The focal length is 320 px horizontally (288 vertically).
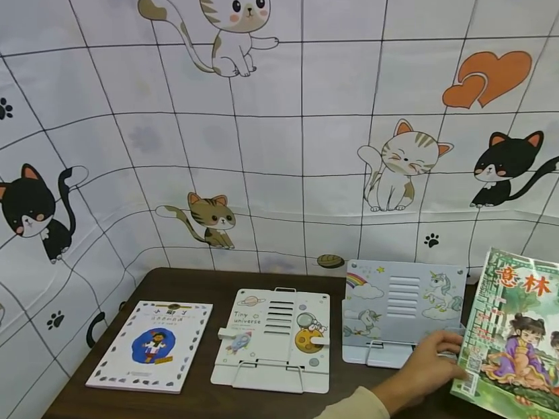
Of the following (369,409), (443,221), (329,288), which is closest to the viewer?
(369,409)

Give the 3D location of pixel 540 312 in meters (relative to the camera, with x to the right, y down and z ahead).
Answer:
(0.423, 0.184, 0.505)

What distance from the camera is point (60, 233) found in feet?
1.879

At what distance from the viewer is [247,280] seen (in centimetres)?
79.0

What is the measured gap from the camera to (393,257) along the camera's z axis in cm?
68.6

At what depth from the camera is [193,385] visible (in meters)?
0.567

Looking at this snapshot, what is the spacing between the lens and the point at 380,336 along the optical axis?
597mm

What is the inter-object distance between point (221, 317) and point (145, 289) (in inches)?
8.88

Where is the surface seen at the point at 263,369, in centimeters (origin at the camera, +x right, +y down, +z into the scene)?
(-2.8, 32.3, 58.2)

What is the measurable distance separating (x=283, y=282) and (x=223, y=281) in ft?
0.487

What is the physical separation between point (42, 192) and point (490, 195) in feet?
2.666

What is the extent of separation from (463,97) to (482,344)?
44.1 cm

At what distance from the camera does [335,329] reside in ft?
2.037

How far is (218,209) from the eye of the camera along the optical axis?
72.4 cm

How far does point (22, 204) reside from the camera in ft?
1.665

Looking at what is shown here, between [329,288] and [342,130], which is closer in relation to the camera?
[342,130]

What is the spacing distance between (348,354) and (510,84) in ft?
1.891

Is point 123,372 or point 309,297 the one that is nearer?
point 123,372

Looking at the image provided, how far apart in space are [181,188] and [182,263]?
0.819 ft

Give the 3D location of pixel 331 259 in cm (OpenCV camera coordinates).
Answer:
(11.9, 12.6, 72.7)

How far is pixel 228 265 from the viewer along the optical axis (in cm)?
82.0

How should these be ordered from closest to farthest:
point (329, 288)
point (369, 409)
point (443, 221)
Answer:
1. point (369, 409)
2. point (443, 221)
3. point (329, 288)

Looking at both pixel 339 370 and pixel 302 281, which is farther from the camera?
pixel 302 281
